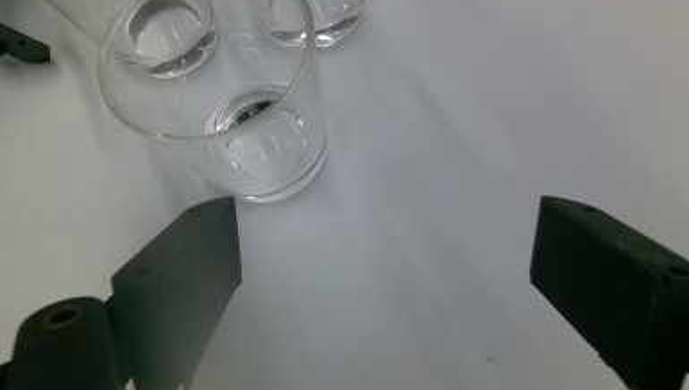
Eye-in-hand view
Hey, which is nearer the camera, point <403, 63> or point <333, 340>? point <333, 340>
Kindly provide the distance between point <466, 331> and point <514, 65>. 14.3 cm
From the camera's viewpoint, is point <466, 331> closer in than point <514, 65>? yes
